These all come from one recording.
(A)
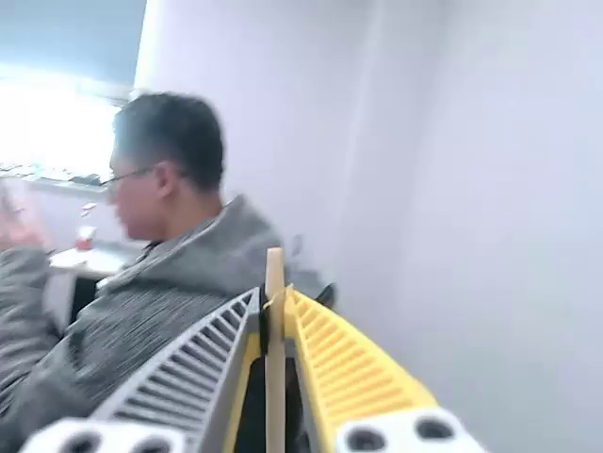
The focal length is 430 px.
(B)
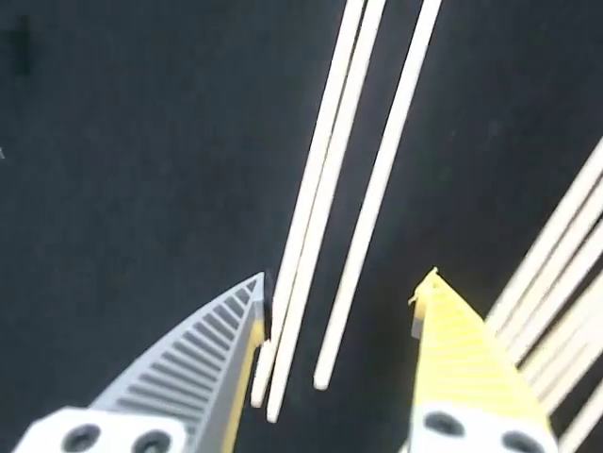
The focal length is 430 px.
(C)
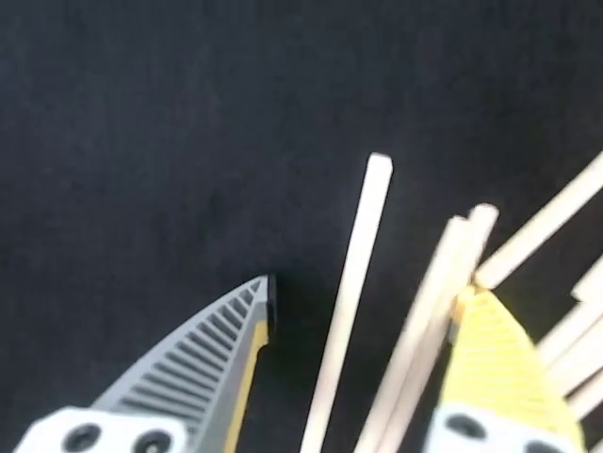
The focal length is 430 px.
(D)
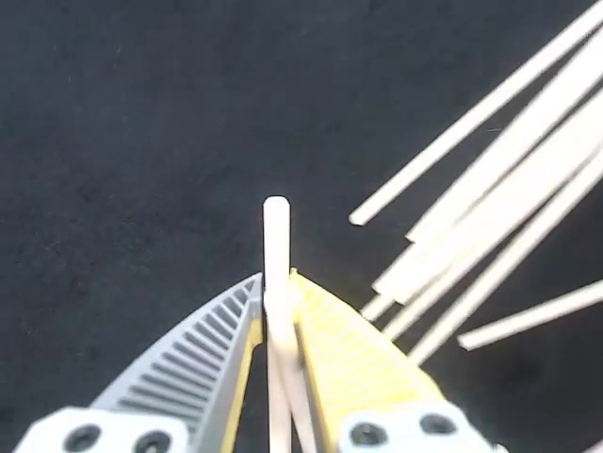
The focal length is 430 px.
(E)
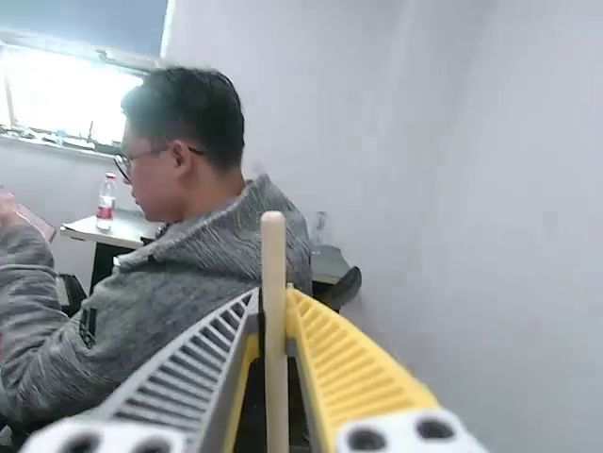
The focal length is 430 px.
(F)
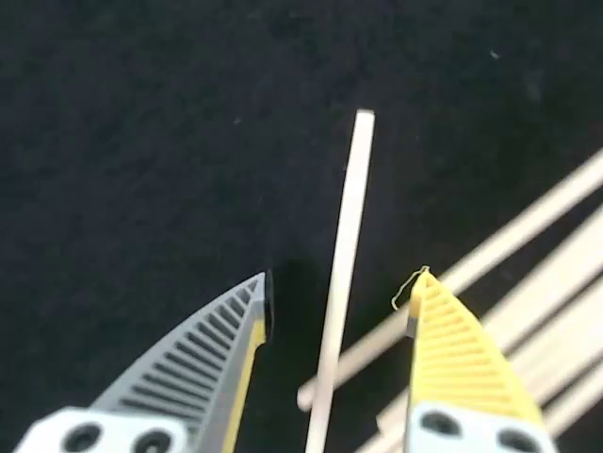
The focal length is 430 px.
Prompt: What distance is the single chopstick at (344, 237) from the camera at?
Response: 0.4 feet.

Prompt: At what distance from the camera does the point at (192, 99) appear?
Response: 0.4 feet.

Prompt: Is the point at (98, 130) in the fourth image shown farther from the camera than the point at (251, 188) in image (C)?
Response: Yes.

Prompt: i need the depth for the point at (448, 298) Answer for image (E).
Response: 4.3 feet.

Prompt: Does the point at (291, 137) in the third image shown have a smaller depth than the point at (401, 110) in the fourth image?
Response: Yes.

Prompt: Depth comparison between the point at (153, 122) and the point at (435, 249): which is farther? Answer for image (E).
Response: The point at (435, 249).

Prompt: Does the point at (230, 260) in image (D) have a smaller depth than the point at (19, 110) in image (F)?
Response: No.

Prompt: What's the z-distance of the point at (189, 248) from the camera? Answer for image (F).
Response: 0.4 feet.

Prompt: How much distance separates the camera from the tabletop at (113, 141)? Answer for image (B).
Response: 0.5 feet.

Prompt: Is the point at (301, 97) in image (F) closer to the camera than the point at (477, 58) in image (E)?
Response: Yes.

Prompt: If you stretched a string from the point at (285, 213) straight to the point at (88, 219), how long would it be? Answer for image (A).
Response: 3.4 feet.

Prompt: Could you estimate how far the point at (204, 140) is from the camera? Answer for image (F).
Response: 0.4 feet.

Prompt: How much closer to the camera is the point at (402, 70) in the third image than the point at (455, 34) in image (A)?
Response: 4.8 feet.

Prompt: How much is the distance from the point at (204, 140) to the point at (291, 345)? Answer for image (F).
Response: 0.2 feet.

